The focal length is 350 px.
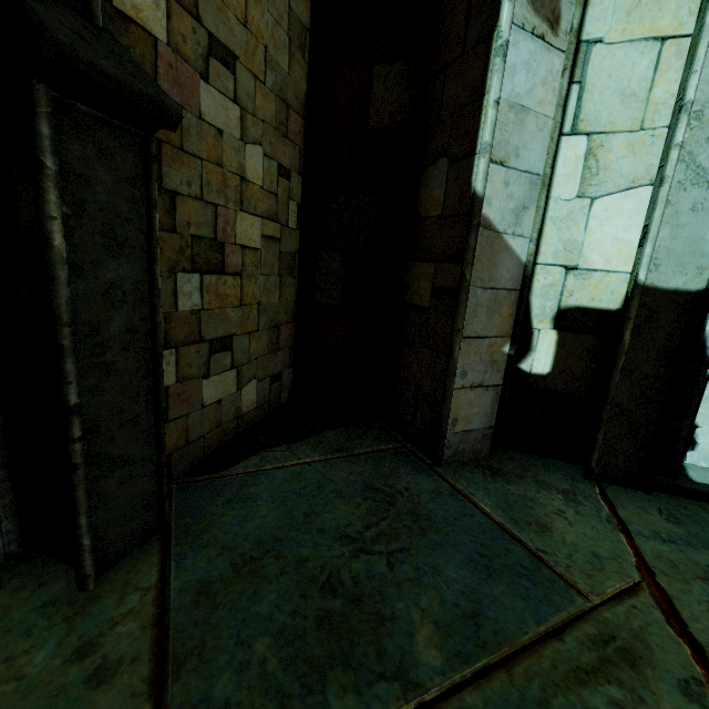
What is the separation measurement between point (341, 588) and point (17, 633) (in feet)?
5.40

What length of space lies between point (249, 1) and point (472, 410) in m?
4.23

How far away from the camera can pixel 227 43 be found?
286 centimetres

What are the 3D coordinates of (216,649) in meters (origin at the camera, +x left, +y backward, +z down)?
(0.69, -1.76, 1.47)

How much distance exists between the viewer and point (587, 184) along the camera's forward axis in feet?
11.5

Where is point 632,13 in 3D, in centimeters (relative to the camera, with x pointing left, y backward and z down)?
(-247, -316, -303)

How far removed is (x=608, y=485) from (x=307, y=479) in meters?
3.05

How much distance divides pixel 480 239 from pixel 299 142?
2434 millimetres

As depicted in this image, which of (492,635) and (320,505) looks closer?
(492,635)

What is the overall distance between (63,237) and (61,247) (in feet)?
0.15

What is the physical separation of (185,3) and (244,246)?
66.9 inches

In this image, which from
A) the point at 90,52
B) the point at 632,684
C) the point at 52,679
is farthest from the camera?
the point at 632,684

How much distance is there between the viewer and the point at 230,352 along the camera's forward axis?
3.51 m

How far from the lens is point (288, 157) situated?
3938mm

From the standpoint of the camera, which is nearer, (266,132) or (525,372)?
(266,132)

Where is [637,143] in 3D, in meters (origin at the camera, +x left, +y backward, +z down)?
(-2.64, -3.31, -1.97)

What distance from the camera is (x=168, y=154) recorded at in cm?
251

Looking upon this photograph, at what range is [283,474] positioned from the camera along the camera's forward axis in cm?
329

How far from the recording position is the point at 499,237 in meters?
3.31

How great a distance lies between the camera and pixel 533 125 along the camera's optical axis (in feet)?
10.4

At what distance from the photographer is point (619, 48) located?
322cm

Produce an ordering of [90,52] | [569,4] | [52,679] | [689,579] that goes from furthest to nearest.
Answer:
[569,4] → [689,579] → [52,679] → [90,52]

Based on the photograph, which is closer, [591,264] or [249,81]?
[249,81]
